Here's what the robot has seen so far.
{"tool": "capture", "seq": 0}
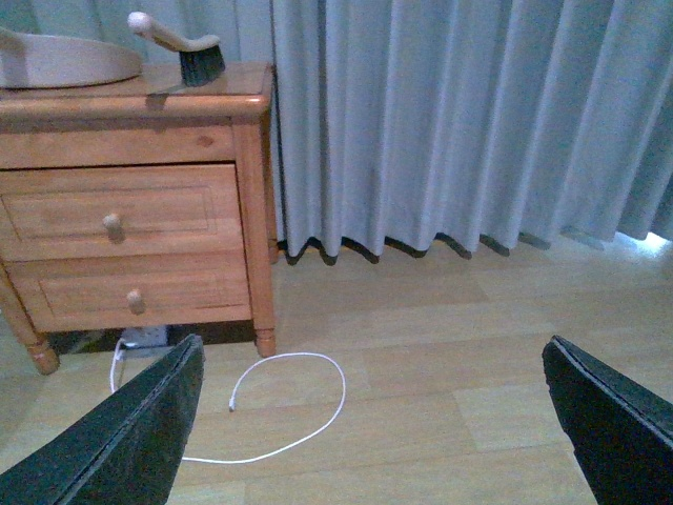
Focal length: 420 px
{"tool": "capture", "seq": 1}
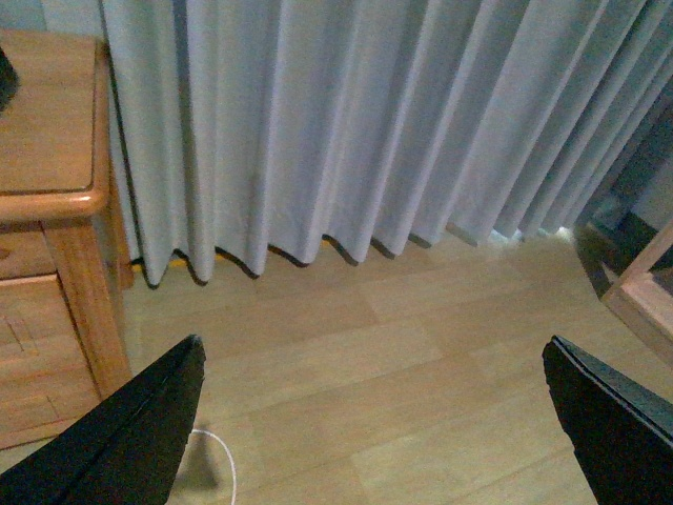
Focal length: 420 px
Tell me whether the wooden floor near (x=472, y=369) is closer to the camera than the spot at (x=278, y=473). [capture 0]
No
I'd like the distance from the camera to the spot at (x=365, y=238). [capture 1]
Roughly 1.108 m.
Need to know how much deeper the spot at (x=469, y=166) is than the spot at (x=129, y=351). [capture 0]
Roughly 0.136 m farther from the camera.
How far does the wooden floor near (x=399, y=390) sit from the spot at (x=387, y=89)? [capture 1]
Around 0.625 m, point to point.
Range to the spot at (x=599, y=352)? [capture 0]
The depth is 0.909 m.
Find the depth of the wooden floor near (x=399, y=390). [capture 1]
Roughly 0.857 m from the viewpoint.
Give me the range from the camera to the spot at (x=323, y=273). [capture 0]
Around 1.156 m.
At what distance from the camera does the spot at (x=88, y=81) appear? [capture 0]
The camera is 0.627 m from the spot at (x=88, y=81).
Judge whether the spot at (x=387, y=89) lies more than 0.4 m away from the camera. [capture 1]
Yes
